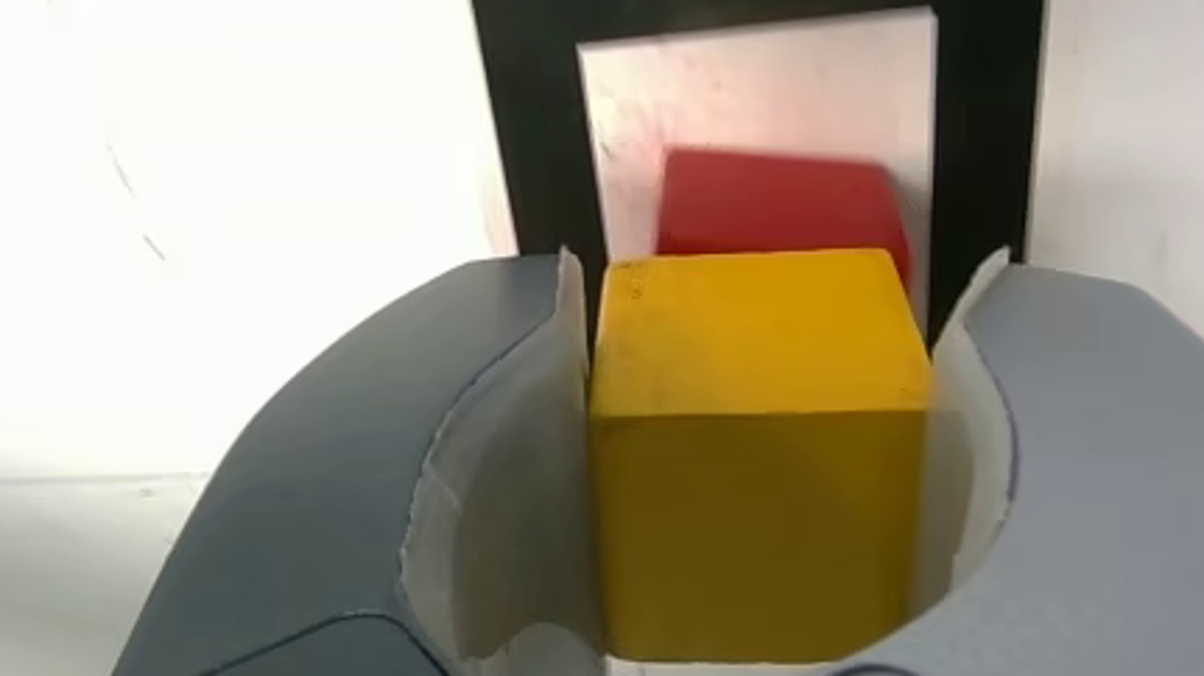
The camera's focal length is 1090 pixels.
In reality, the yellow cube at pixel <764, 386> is 0.034 metres wide.
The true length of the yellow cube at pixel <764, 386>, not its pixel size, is 0.050 metres.
